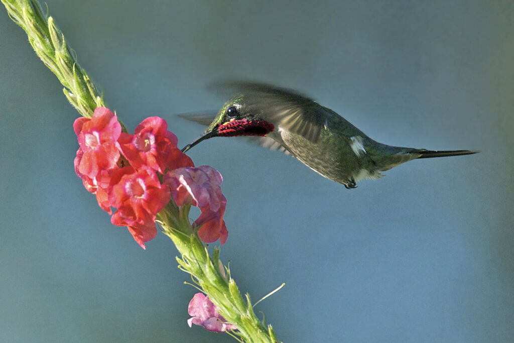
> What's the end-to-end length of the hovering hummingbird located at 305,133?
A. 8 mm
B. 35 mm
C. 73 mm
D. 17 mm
C
